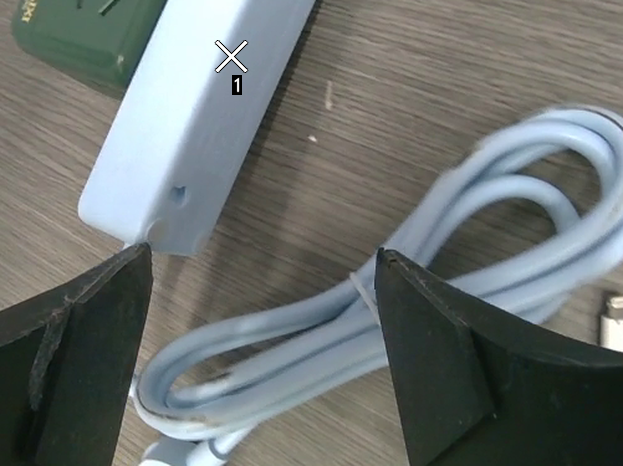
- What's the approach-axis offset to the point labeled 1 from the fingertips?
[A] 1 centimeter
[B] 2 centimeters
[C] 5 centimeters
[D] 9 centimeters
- C
